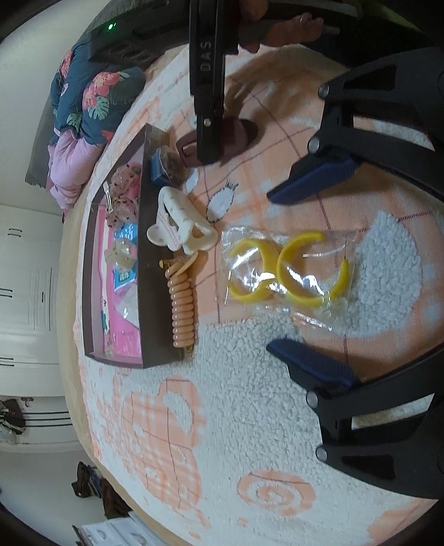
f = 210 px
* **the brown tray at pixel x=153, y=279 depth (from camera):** 0.170 meters.
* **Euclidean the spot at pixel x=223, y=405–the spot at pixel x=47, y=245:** 2.995 meters.
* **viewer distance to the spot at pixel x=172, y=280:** 0.165 meters.
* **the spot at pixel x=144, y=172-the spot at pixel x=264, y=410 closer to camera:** The spot at pixel x=264, y=410.
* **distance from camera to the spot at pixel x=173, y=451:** 0.161 meters.
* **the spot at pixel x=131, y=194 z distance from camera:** 0.237 meters.
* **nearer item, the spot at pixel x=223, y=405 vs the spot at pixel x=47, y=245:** The spot at pixel x=223, y=405.
